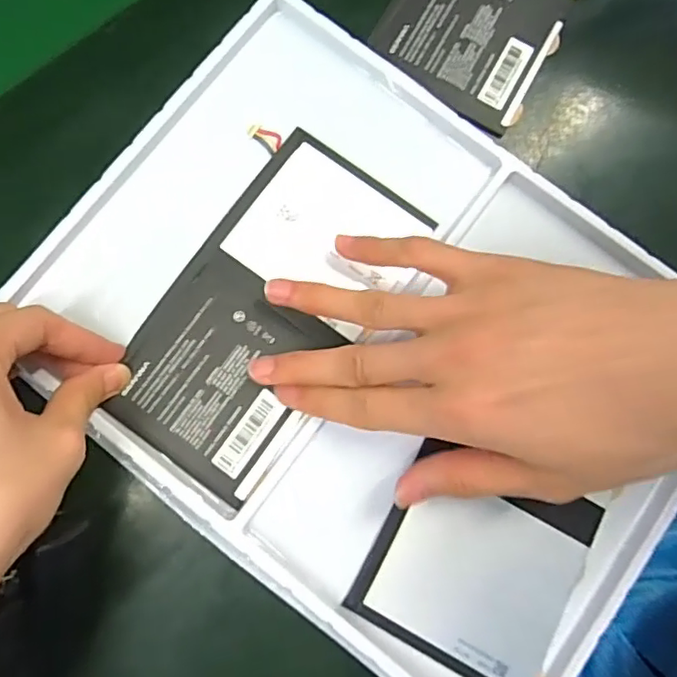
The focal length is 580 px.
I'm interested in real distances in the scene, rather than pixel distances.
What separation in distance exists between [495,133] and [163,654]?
0.307 meters

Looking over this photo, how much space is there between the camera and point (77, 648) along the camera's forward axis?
269 mm

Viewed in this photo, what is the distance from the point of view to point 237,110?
0.293 metres

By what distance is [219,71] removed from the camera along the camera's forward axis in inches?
11.36

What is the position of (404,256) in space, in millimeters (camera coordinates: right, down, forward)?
(28, -36, 251)

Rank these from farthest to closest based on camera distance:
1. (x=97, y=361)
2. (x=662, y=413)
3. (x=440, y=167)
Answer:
1. (x=440, y=167)
2. (x=97, y=361)
3. (x=662, y=413)

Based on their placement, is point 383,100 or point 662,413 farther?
point 383,100

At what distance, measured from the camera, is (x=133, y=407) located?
0.919 feet

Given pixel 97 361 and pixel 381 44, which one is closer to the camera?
pixel 97 361

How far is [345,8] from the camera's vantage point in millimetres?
310

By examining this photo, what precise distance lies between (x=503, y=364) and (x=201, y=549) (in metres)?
0.170

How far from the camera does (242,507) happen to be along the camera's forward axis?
281mm

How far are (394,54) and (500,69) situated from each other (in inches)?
2.31

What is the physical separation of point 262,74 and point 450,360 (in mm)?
181

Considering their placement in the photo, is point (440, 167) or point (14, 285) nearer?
point (14, 285)

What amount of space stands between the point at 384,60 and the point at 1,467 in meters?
0.265

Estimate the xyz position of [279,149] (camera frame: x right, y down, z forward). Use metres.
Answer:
(-0.031, -0.100, 0.296)

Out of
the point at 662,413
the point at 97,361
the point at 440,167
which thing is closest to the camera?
the point at 662,413

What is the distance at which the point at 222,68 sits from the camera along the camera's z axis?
0.289 m

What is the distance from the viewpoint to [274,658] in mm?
281

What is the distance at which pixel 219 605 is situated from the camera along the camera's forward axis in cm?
28.2

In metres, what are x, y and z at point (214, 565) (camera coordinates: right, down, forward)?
(-0.060, 0.107, 0.285)

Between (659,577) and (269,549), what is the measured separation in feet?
0.844
